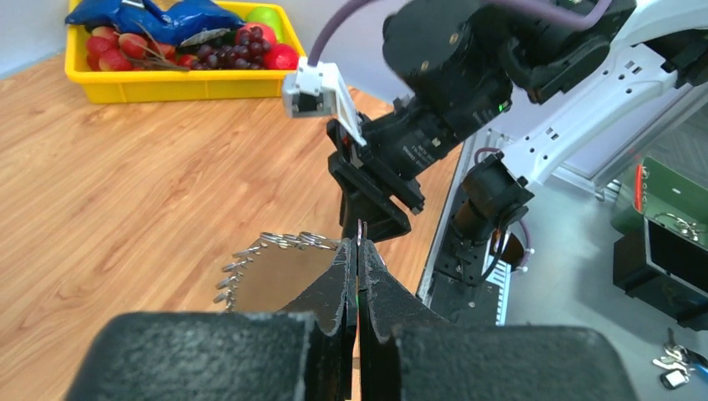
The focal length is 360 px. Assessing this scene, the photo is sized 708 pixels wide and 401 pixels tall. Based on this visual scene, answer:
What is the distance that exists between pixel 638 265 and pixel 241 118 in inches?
27.25

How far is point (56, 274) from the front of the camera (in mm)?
404

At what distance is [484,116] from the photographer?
0.273m

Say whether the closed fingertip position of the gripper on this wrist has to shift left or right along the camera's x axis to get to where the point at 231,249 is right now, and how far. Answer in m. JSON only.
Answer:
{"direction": "left", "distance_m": 0.168}

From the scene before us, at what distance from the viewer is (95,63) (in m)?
0.559

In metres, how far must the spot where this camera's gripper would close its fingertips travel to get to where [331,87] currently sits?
0.154

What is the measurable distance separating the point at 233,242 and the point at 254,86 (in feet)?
0.991

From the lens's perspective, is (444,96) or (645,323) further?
(645,323)

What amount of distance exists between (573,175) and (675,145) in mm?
2891

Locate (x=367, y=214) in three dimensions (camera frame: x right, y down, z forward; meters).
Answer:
(0.006, 0.009, 0.323)

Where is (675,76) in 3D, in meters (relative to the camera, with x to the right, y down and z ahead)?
(0.332, -0.135, 0.378)

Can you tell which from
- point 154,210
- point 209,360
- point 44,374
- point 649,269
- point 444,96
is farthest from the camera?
point 649,269

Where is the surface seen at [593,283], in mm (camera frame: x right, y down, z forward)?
(387, 133, 595)

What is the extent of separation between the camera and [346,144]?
29.6cm

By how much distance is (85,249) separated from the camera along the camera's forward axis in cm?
42.8

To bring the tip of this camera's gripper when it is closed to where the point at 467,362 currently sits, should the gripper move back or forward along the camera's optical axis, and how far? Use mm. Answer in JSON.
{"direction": "back", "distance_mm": 118}

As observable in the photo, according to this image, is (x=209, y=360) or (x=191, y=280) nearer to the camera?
(x=209, y=360)

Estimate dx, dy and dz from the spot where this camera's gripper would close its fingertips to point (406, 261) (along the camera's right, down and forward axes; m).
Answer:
(0.069, 0.068, 0.383)

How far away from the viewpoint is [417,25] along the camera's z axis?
21.7cm

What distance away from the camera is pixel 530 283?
0.562m

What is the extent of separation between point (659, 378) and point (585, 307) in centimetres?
12.7

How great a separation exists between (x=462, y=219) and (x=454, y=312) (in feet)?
0.468

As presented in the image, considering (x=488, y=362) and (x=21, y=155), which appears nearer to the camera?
(x=488, y=362)

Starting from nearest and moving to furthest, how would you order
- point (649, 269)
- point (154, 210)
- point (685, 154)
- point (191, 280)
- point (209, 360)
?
point (209, 360), point (191, 280), point (154, 210), point (649, 269), point (685, 154)

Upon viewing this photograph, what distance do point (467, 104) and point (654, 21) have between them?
17.6cm

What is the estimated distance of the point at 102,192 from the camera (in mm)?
477

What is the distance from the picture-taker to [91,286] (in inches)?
15.93
